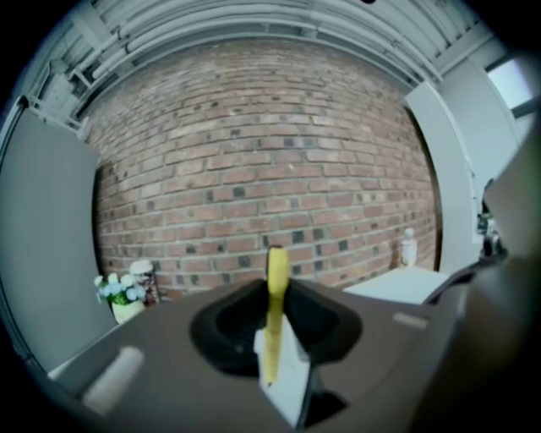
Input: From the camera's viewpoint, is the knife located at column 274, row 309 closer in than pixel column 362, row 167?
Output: yes
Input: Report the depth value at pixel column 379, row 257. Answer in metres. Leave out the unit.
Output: 0.451
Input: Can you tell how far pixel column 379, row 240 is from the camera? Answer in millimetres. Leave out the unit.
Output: 453
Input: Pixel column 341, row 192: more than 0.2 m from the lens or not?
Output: yes
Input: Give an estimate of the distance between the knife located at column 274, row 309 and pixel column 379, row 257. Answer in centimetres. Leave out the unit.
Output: 60.2
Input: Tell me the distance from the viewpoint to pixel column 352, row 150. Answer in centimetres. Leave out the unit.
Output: 45.5
